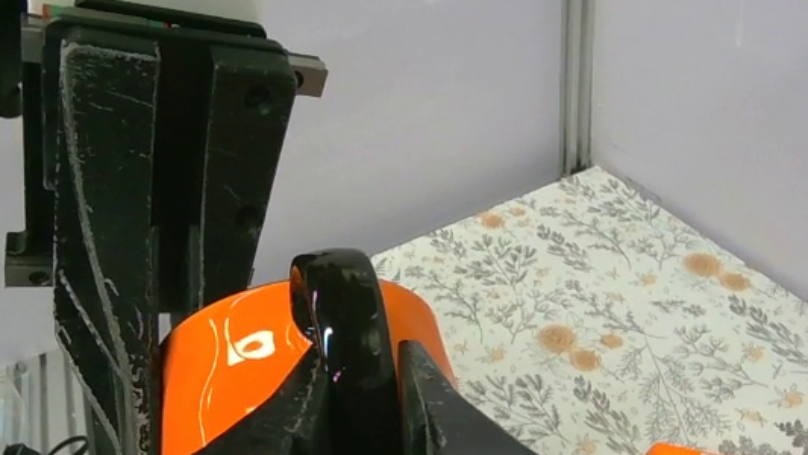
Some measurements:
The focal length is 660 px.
What depth would a depth sensor at the camera report for the shiny black handle located at (340, 317)? (Unit: cm) A rough figure will do. 13 centimetres.
